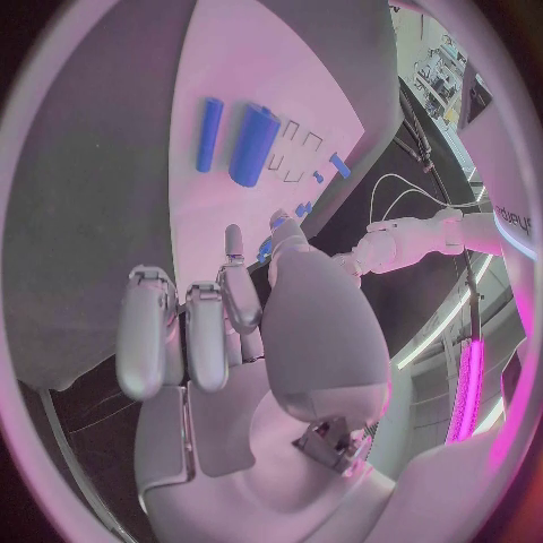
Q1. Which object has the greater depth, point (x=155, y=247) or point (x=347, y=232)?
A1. point (x=347, y=232)

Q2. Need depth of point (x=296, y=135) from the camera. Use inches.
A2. 5.9 inches

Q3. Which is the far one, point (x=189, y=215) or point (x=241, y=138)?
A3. point (x=189, y=215)

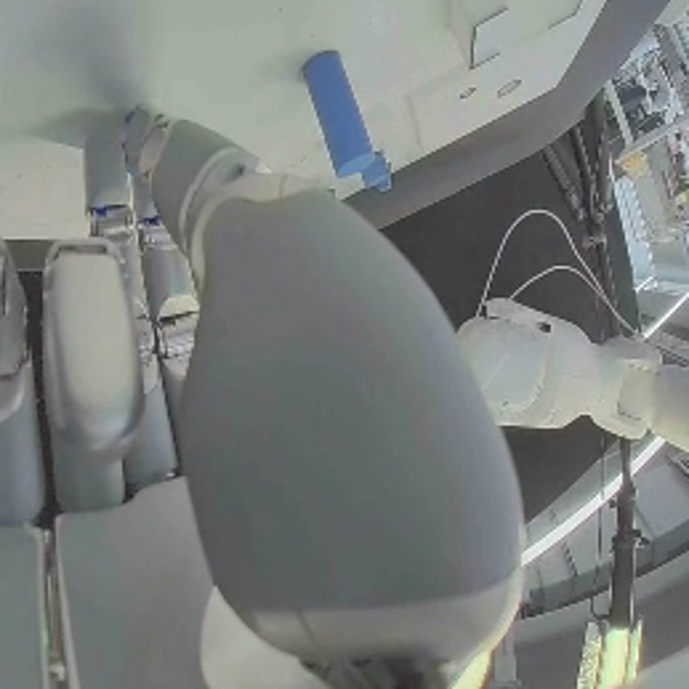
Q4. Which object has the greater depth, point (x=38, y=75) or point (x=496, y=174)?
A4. point (x=496, y=174)

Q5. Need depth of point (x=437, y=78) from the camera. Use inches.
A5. 7.7 inches

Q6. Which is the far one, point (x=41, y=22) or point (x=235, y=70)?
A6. point (x=235, y=70)

